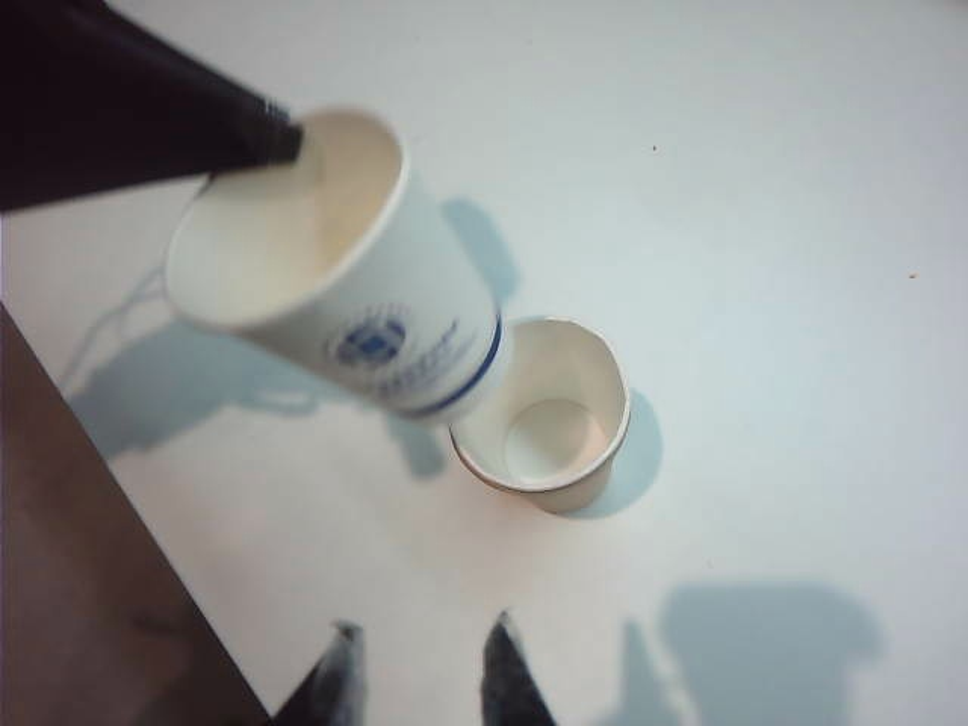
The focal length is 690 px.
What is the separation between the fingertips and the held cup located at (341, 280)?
I'd put it at 0.087m.
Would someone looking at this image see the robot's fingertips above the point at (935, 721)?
Yes.
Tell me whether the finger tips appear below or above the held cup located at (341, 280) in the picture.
In the picture, the finger tips are below the held cup located at (341, 280).
